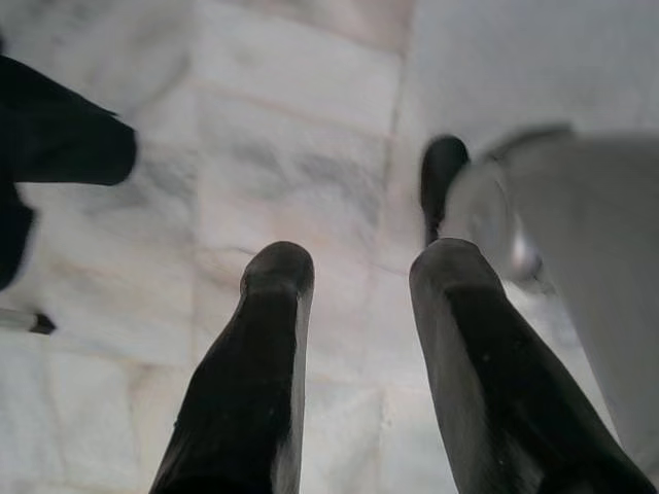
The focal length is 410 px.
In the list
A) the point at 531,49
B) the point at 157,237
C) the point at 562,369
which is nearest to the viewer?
the point at 562,369

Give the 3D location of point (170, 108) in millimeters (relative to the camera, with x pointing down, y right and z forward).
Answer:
(-203, -226, 572)

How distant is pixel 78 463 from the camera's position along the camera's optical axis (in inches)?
29.17

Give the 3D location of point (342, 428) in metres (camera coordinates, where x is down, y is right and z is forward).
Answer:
(0.279, 0.016, 0.658)

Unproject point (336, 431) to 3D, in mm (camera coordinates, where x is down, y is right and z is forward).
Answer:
(285, 6, 660)

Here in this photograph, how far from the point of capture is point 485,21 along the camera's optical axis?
20.50 inches

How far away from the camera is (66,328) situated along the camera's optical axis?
66.9 centimetres

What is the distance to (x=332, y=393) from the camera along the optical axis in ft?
2.125

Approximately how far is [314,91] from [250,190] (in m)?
0.163

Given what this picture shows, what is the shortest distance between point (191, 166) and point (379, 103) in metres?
0.279

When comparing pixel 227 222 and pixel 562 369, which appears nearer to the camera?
pixel 562 369

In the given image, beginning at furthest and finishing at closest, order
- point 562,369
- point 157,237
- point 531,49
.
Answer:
point 157,237
point 531,49
point 562,369

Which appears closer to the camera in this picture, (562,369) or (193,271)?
(562,369)

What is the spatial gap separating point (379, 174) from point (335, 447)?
1.429ft

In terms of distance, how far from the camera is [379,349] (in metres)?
0.626

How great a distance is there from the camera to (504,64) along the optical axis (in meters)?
0.529

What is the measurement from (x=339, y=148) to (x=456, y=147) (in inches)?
6.15

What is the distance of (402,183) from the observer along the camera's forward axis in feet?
1.876

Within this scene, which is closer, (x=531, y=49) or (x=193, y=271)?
(x=531, y=49)

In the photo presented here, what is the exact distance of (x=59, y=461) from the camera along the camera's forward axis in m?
0.747

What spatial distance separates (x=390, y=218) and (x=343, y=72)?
0.679 feet

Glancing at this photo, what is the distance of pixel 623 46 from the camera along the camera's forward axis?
1.708 ft

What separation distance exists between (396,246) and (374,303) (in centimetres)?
9.1
